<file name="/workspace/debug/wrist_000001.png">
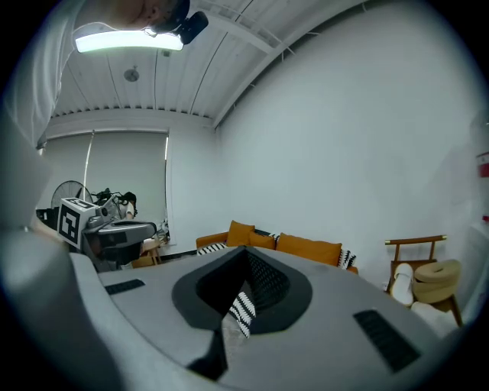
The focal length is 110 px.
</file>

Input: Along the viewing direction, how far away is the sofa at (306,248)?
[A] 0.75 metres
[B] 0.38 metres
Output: A
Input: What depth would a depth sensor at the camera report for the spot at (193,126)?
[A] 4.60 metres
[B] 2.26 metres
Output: B
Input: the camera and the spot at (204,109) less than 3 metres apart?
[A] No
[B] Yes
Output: B
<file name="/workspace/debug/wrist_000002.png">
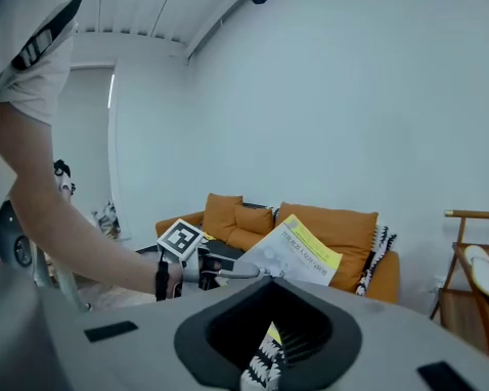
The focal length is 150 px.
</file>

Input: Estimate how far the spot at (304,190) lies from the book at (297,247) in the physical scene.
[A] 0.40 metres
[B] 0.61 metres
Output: B
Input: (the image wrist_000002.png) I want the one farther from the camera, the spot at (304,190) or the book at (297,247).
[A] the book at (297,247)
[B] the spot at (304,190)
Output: B
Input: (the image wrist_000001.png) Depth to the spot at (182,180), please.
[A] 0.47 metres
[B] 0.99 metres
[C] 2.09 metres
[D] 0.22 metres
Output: C
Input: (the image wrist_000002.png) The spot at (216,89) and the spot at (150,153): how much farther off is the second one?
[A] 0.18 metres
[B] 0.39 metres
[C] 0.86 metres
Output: B
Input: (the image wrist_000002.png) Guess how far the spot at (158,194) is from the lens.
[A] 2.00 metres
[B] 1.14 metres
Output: A
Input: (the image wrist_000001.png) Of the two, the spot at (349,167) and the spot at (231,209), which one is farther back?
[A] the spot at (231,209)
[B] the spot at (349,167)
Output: A
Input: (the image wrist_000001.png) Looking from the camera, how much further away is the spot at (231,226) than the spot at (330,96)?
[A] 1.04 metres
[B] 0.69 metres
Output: A
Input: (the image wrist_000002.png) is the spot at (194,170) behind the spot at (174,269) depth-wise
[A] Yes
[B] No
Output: A
